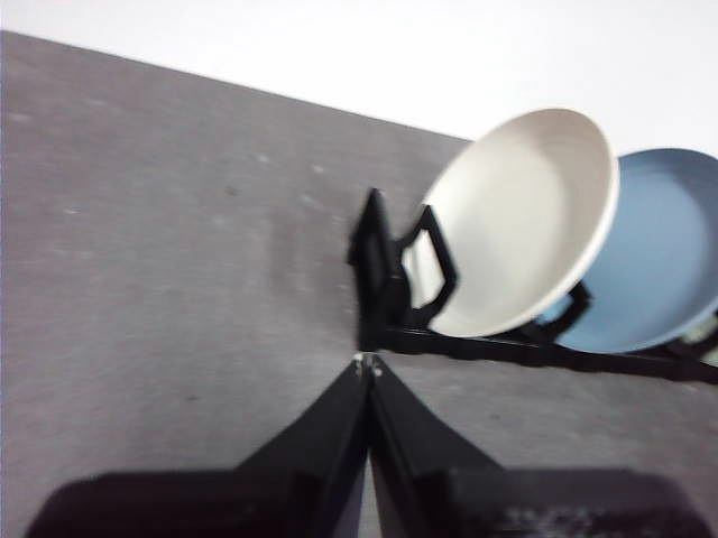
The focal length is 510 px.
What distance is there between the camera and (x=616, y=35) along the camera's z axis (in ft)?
2.464

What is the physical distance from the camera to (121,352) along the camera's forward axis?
33.3 cm

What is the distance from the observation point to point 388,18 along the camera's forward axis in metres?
0.699

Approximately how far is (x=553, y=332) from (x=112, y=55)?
0.638 m

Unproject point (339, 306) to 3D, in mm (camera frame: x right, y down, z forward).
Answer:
(-24, 31, 430)

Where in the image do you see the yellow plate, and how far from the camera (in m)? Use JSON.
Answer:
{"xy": [523, 219], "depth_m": 0.414}

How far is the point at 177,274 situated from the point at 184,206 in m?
0.094

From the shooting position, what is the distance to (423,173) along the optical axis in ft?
2.224

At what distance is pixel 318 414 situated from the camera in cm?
9.8

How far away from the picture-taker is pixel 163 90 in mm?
636

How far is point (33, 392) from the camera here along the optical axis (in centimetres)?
29.6

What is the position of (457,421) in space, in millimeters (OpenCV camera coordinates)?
(65, 111, 372)

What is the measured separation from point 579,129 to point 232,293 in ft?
0.962

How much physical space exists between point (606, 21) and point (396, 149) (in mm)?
359

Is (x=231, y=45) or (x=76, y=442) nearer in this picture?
(x=76, y=442)

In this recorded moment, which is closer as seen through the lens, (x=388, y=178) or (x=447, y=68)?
(x=388, y=178)

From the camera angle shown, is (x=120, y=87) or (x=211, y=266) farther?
(x=120, y=87)

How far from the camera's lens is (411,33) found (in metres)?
0.715
